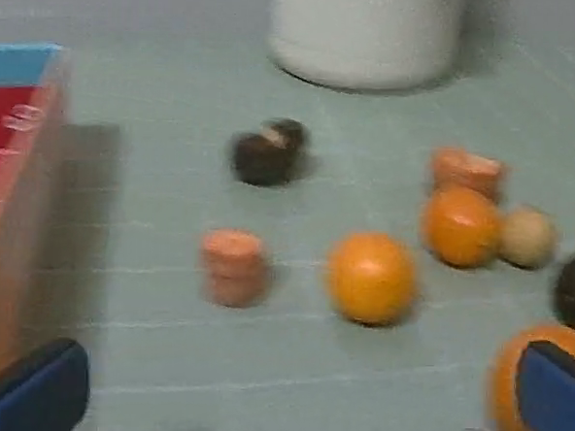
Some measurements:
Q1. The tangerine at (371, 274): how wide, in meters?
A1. The width of the tangerine at (371, 274) is 0.031 m.

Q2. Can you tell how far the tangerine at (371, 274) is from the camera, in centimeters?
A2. In this image, the depth of the tangerine at (371, 274) is roughly 24.5 cm.

